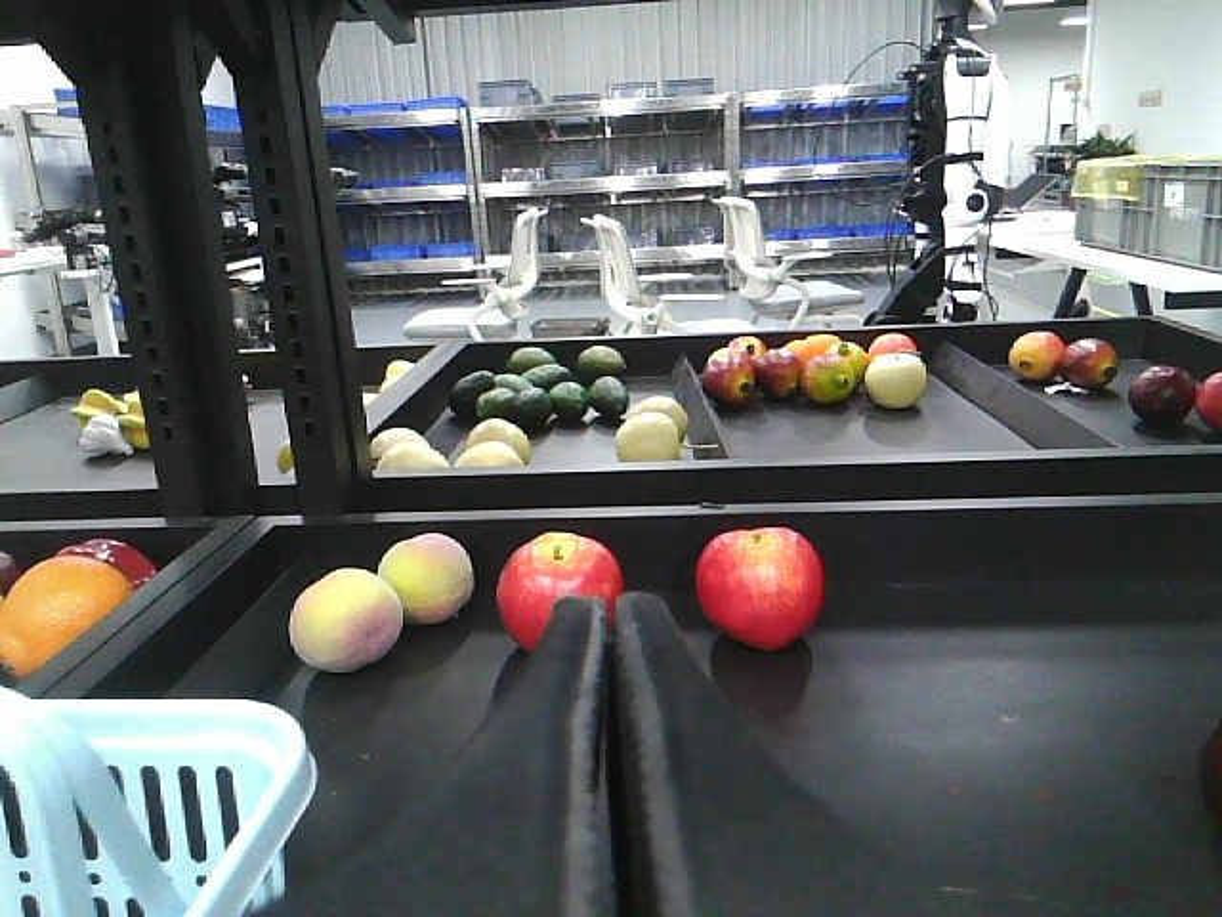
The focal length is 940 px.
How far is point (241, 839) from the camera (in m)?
0.323
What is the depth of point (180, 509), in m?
0.900
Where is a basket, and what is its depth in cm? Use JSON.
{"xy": [188, 791], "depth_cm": 40.9}
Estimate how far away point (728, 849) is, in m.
0.066
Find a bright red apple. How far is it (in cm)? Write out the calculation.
Pixel: (778, 367)
Opposite edges: (778, 348), (778, 396)
Size in pixels = 396 - 348 = 48 px
Physical size ≈ 7.4 cm
Depth = focal length × physical size / size in pixels = 940 × 7.4 / 48 = 144.9 cm
